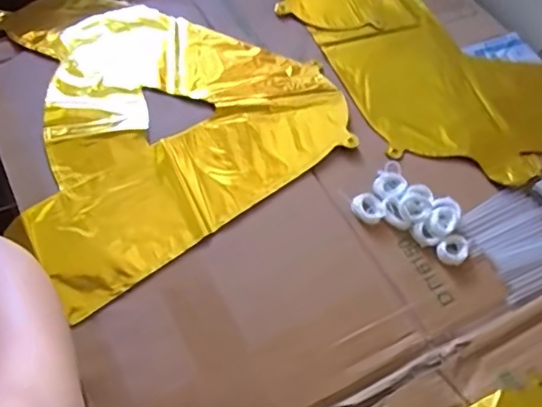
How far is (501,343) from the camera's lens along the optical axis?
1.449 ft

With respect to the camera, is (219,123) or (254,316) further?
(219,123)

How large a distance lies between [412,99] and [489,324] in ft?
0.776

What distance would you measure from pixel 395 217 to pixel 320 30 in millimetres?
248

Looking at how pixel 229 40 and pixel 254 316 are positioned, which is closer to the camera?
pixel 254 316

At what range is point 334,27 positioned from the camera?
0.618 meters

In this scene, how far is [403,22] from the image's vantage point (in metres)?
0.642

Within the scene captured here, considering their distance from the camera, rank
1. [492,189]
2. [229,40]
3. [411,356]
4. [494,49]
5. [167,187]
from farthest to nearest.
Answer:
[494,49] → [229,40] → [492,189] → [167,187] → [411,356]

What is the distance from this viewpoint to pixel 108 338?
395 mm

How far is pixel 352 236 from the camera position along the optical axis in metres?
0.474

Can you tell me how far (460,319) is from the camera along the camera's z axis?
0.446m

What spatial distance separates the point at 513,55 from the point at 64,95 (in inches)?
19.65

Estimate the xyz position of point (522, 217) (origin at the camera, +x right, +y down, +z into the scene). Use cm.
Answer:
(22.3, 1.2, 50.8)

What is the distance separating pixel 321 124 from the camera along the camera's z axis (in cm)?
52.9

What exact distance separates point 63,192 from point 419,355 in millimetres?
320

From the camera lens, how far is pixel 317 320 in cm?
42.8

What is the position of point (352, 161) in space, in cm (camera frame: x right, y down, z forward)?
(7.5, -3.9, 51.3)

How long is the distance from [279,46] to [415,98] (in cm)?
17.0

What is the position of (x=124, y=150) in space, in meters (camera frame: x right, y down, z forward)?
(-0.133, -0.048, 0.483)

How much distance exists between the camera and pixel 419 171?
20.32 inches

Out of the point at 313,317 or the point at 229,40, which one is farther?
the point at 229,40

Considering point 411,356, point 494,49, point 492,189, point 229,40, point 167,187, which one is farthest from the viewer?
point 494,49

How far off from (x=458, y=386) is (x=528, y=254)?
0.471ft
